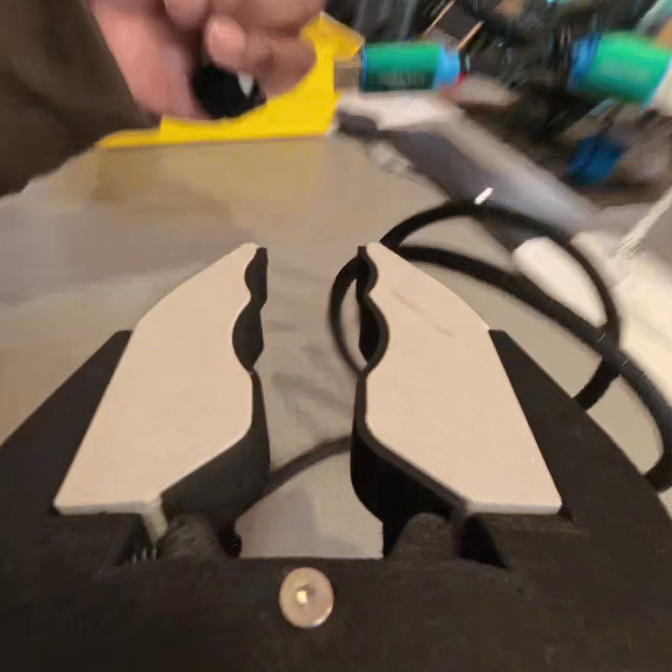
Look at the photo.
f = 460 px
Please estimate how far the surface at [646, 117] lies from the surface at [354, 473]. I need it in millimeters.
5487 millimeters
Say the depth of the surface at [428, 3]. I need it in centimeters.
220 centimeters
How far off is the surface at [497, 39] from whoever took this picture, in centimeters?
15 centimeters
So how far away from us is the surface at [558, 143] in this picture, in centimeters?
413 centimeters
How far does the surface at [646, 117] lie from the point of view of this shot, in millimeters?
4231 millimeters
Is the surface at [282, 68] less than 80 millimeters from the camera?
No
